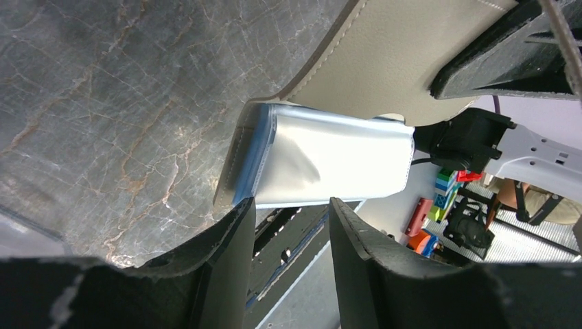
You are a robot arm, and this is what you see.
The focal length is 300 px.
How far back from the lens is the spot at x=387, y=226? Reply in plain English.
The spot at x=387, y=226 sits about 65.4 cm away.
How much farther into the scene does the spot at x=203, y=217 lie than the spot at x=395, y=53? Reply in plain English.
by 17.7 cm
If I'm looking through this camera, how far away is the spot at x=227, y=148? Reply in plain English.
Roughly 26.2 cm from the viewpoint.
Is it the spot at x=110, y=233 or the spot at x=189, y=251 that's closer to the camera? Reply in plain English.
Pretty sure it's the spot at x=189, y=251.
How much is the distance from the spot at x=189, y=251 to the spot at x=227, y=148? Reply in plain English.
18.8 cm
How far is the spot at x=22, y=136 from where the picture was taken? Reply in plain English.
Roughly 15.9 cm.
The spot at x=387, y=226 from the spot at x=203, y=217, distance? Reply in plain English.
Around 48.5 cm, point to point.
